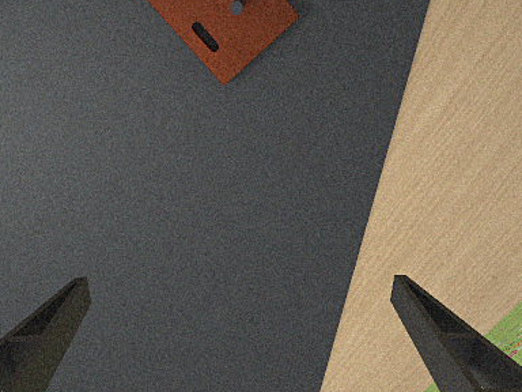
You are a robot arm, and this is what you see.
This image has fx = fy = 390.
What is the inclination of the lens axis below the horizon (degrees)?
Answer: 60
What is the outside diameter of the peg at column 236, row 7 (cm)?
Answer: 0.6
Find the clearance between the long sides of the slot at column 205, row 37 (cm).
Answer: 0.6
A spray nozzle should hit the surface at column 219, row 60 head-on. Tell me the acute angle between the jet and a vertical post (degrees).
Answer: 0
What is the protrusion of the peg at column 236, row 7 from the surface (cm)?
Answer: 3.4
